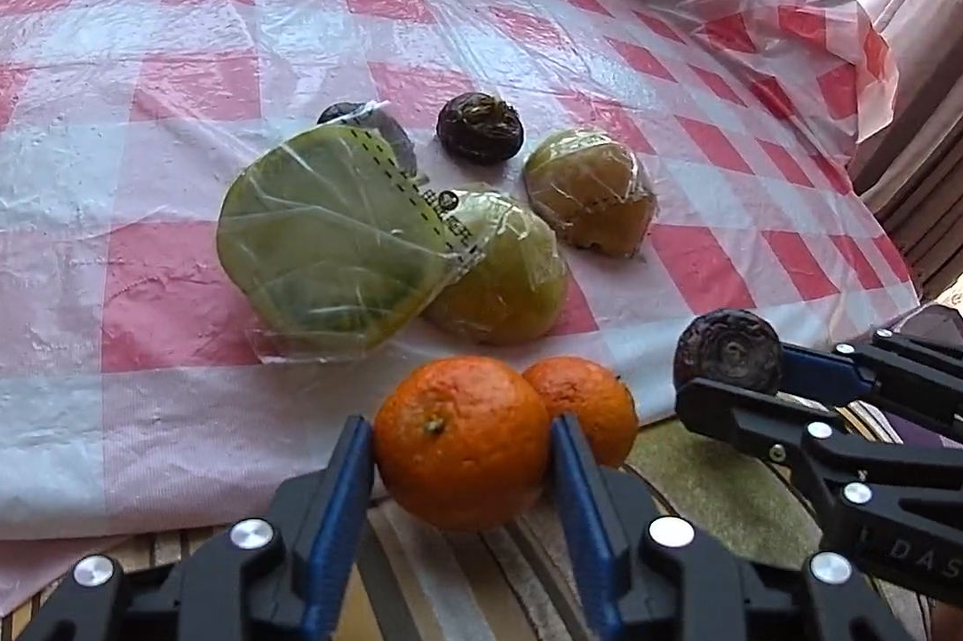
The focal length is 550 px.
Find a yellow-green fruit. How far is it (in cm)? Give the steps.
Pixel: (508, 298)
Edges: (486, 344), (521, 204)
Apparent span = √((521 - 486)² + (344 - 204)²) = 144 px
True span ≈ 4.8 cm
Distance = focal length × true span / apparent span = 550 × 4.8 / 144 = 18.3 cm
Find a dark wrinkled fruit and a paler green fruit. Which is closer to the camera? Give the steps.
Dark wrinkled fruit: pixel (478, 126), depth ≈ 22.4 cm
Paler green fruit: pixel (330, 242), depth ≈ 13.7 cm
Compare the depths: 13.7 < 22.4
Closer: paler green fruit
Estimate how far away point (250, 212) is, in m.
0.135
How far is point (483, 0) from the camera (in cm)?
37.0
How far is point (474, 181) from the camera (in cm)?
22.9
